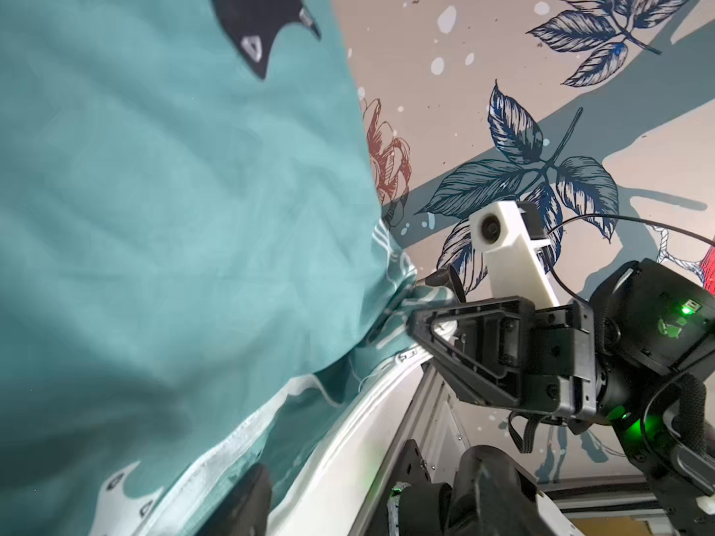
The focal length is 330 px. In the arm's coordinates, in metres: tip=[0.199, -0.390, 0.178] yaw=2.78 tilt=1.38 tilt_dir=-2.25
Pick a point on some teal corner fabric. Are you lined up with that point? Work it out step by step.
Teal corner fabric: at (145, 255)
Going straight down, the gripper lands at: (164, 512)
Gap right in the picture: about -0.071 m
Gap up in the picture: about 0.034 m
Picture right, in the arm's axes = (cos(yaw), sin(yaw)) = (cos(2.78), sin(2.78)) = (-0.935, 0.354)
Picture up, in the arm's axes = (-sin(yaw), cos(yaw)) = (-0.354, -0.935)
Move = gap right * picture right + gap up * picture up = -0.071 * (-0.935, 0.354) + 0.034 * (-0.354, -0.935) = (0.054, -0.057) m
New position = tip + move = (0.199, -0.390) + (0.054, -0.057) = (0.253, -0.447) m
Distance to move = sqrt(0.054^2 + (-0.057)^2) = 0.079 m
Lined up (within 0.02 m)? 0.079 >= 0.02, so no
